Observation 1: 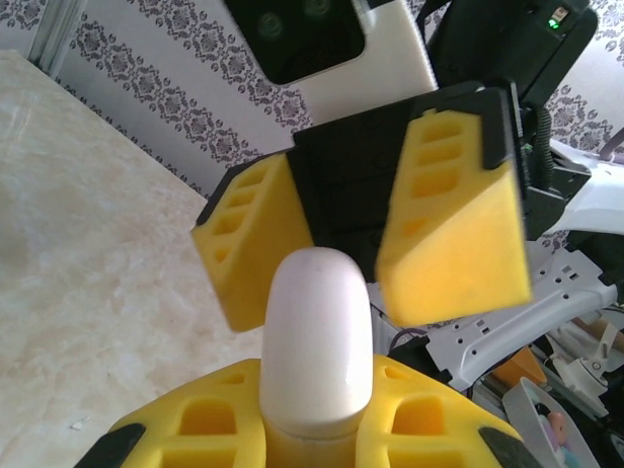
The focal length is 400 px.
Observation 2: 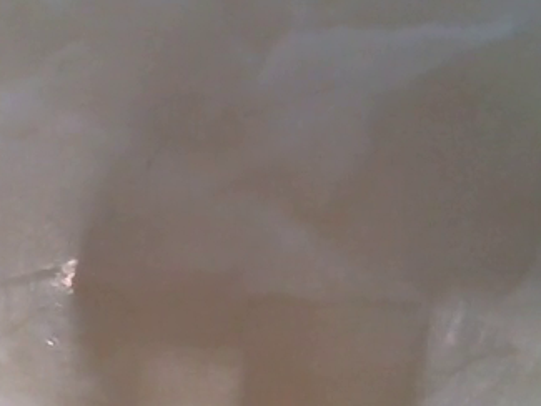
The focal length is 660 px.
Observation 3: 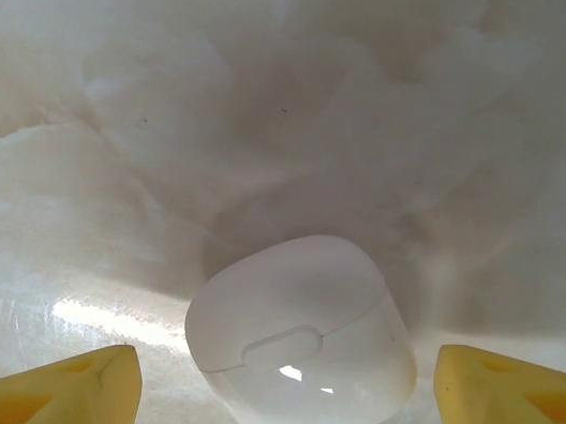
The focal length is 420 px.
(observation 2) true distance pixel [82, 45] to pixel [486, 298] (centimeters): 4.9
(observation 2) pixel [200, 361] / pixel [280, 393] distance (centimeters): 1.1
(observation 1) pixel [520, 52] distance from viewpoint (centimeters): 18.5
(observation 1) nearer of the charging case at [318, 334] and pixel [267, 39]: charging case at [318, 334]
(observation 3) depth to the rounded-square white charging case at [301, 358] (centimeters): 8.4
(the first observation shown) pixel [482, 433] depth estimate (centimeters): 6.0
